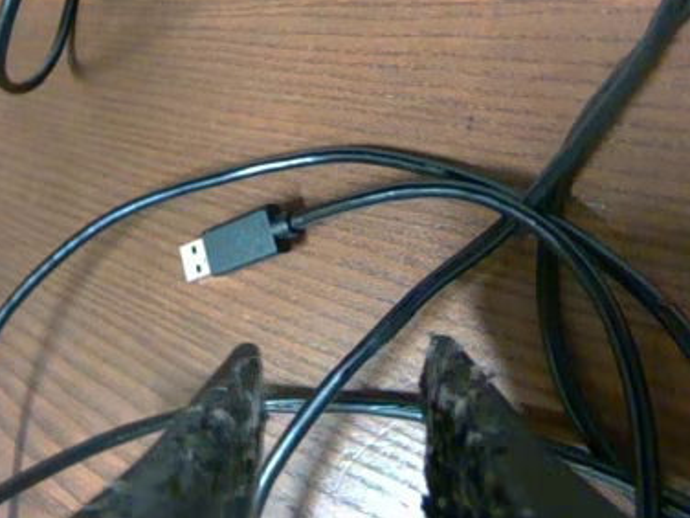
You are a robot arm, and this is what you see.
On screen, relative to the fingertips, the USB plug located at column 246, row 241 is higher.
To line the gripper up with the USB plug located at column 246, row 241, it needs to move 2.5 cm left.
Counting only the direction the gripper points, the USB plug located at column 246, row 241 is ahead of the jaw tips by 7.7 cm.
